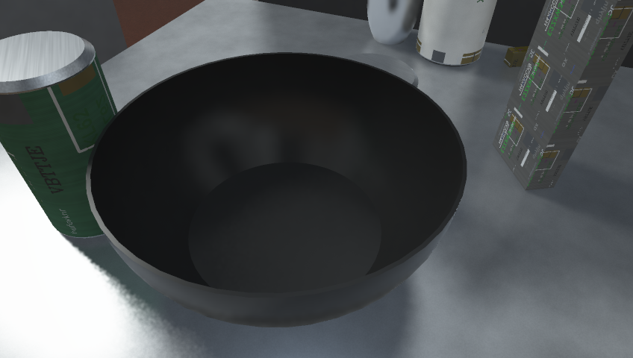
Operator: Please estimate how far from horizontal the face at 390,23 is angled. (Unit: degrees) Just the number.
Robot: 80
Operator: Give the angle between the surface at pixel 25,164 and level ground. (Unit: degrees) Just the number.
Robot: 90
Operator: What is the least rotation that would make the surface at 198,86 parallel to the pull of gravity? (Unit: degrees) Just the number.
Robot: 8
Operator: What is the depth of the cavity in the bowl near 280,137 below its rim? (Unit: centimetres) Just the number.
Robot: 7.6
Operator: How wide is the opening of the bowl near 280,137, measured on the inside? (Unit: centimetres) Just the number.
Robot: 20.1
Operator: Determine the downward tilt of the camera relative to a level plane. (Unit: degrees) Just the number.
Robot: 43
